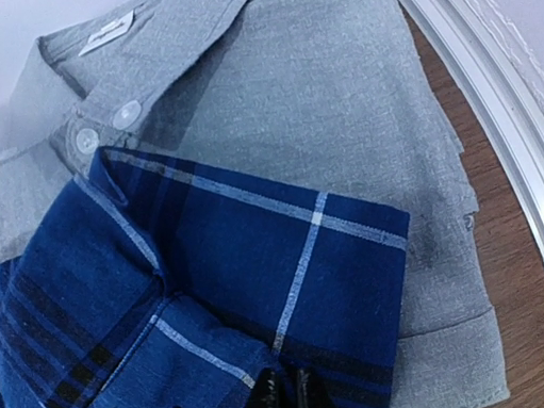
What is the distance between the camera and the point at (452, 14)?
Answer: Maybe 190 millimetres.
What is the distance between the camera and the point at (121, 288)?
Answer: Maybe 102 millimetres.
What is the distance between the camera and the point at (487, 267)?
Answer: Maybe 122 millimetres.
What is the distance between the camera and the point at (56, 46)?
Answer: Maybe 181 millimetres.
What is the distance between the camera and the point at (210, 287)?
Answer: Maybe 114 millimetres.
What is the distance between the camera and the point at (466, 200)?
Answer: Maybe 107 millimetres.
